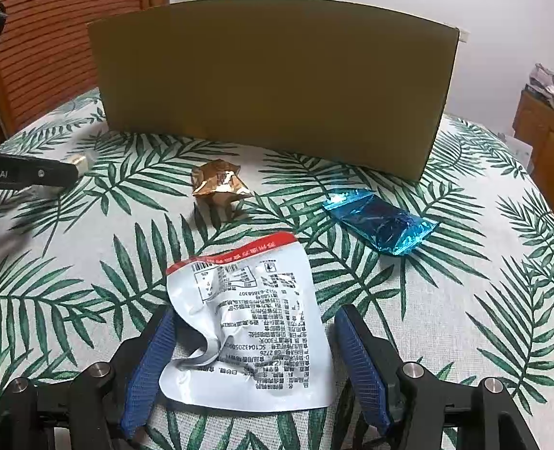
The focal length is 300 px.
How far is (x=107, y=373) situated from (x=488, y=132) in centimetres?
49.2

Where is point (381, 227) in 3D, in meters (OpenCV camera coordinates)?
(0.058, 0.001, 0.157)

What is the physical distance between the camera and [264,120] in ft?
0.727

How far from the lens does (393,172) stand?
217mm

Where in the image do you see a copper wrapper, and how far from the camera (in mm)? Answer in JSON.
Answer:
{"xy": [220, 180], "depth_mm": 169}

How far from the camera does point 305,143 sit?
22.6 cm

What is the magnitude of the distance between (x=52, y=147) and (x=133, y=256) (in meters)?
0.227

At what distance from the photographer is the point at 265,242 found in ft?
0.457

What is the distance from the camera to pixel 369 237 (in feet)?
0.535

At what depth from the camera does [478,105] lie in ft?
5.301

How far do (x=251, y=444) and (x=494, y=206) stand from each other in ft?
0.804

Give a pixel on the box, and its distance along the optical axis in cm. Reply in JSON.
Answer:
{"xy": [272, 82], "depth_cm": 19.7}

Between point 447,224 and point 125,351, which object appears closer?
point 125,351

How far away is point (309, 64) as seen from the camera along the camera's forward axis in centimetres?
18.0

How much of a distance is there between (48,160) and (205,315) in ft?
0.535

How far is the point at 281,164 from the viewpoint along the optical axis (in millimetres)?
221

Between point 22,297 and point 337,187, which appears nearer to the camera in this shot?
point 22,297

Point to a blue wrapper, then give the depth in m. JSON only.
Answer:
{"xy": [377, 219], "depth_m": 0.161}

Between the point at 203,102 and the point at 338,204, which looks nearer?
the point at 338,204

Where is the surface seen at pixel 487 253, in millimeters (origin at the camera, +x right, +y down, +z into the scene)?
(142, 17, 161)
